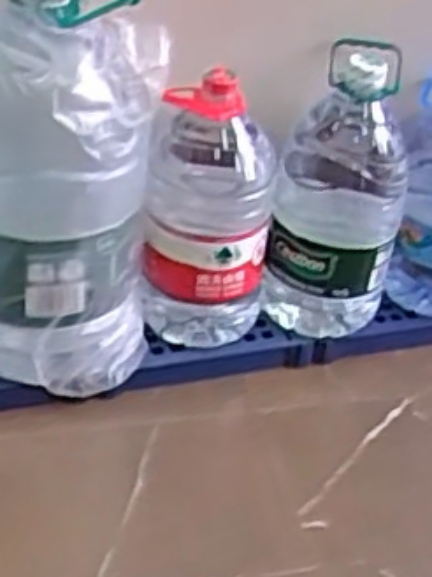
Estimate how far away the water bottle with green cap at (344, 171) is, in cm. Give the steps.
Edges: (362, 40), (319, 339)
Actual size ~ 37.7 cm
Size in pixels = sqrt((362 - 319)**2 + (339 - 40)**2) = 302 px
Focal length ~ 1010 px
Depth = focal length * actual size / size in pixels = 1010 * 37.7 / 302 = 126.1 cm
